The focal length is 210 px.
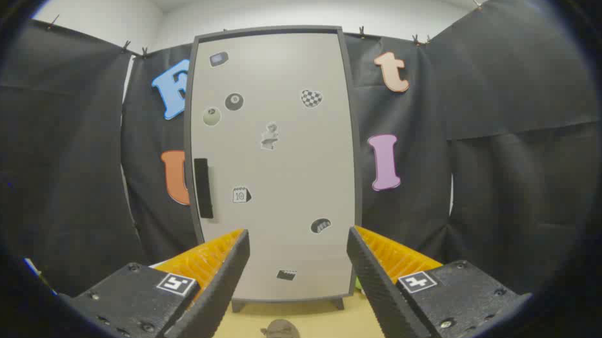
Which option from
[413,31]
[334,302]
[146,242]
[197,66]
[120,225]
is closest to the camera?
[197,66]

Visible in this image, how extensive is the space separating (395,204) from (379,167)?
0.296m

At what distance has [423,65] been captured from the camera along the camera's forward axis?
1.045 m

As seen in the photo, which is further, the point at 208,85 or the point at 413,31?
the point at 413,31

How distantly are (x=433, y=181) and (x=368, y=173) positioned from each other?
44.4 centimetres

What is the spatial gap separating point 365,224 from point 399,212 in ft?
0.738

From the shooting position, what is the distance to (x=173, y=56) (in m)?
0.918

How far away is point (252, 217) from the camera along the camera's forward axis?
478 mm

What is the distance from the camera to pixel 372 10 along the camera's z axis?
122.8 cm

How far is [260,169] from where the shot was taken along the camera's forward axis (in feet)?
1.552

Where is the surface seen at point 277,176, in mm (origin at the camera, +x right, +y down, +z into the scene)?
(-52, 19, 476)

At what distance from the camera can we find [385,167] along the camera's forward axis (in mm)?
1137

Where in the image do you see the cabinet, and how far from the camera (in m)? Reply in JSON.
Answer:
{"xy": [273, 166], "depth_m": 0.474}

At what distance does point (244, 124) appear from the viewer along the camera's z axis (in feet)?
1.529

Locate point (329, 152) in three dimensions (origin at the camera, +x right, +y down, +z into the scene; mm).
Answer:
(65, -42, 479)

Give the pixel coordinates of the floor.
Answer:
(338, 333)

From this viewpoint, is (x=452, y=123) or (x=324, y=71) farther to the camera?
(x=452, y=123)

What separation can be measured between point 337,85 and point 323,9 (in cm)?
148.7

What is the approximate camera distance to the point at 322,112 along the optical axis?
1.552 ft
